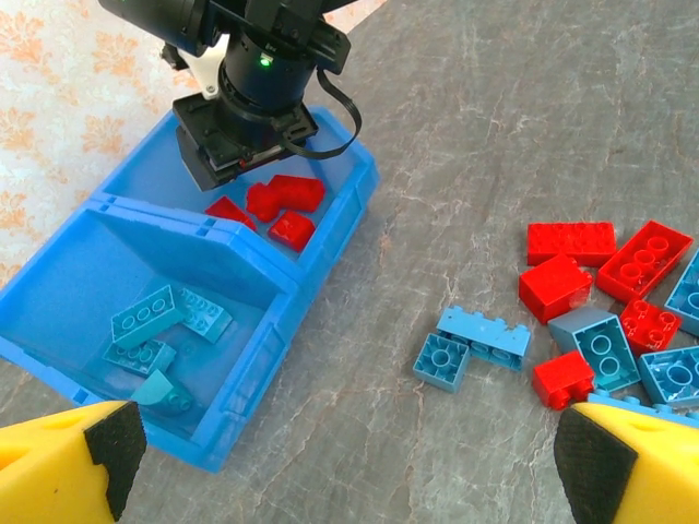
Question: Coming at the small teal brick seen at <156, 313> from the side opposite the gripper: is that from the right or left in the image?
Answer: Left.

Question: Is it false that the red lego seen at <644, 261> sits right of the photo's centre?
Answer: No.

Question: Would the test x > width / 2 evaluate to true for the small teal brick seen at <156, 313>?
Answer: No.

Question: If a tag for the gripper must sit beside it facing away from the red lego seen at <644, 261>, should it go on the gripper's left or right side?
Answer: Left.

